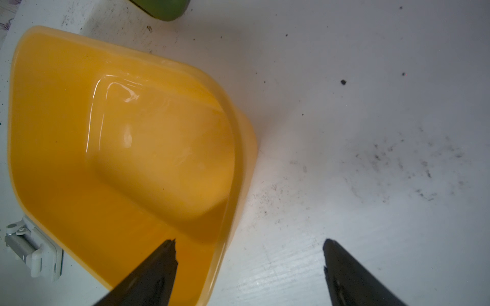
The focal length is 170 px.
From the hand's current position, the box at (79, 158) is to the left.
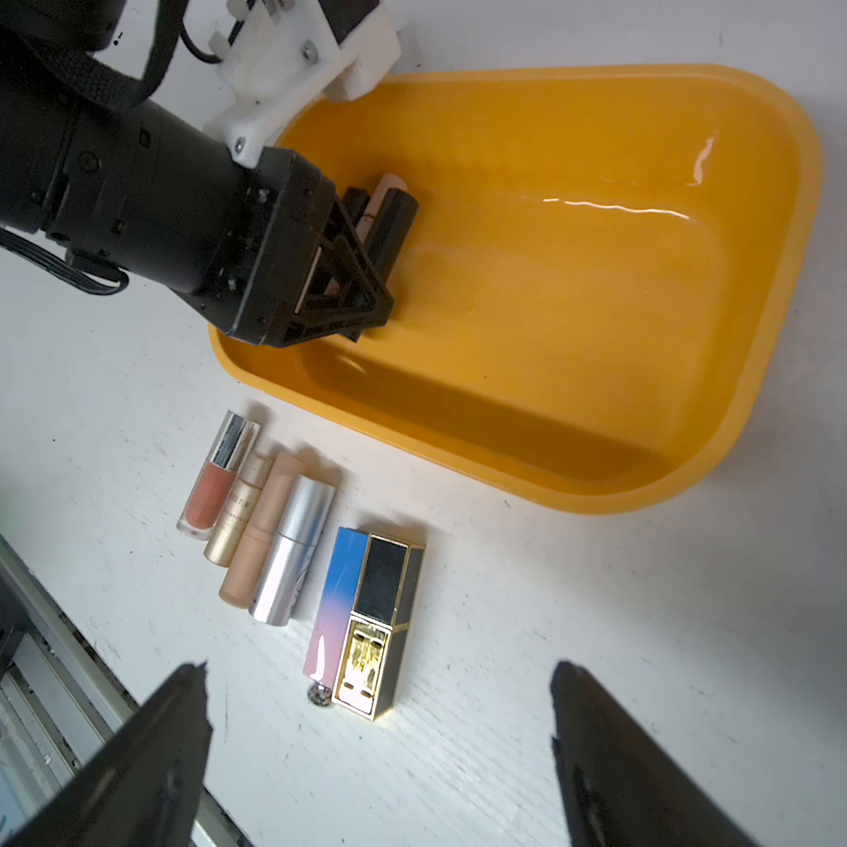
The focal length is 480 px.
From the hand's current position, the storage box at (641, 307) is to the right.
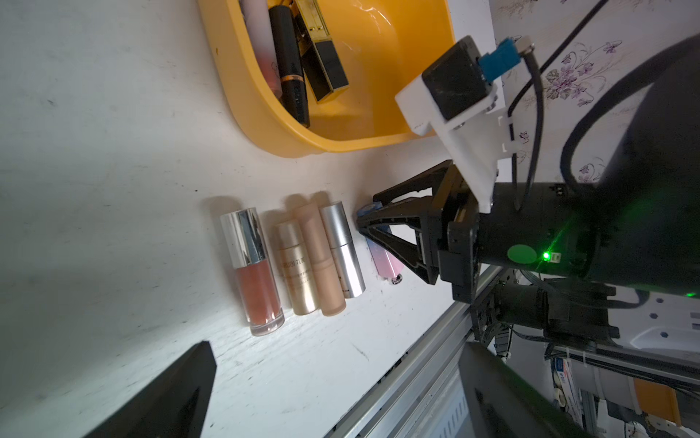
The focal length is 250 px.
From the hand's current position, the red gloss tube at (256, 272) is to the left.
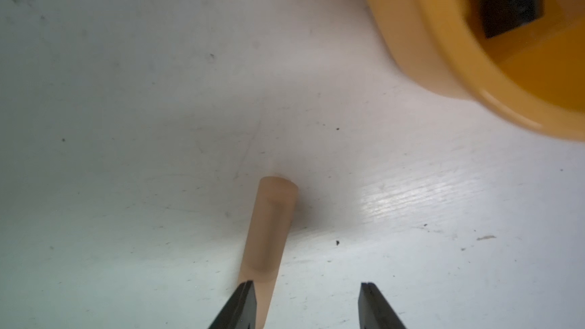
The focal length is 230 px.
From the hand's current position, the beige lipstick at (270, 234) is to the left.
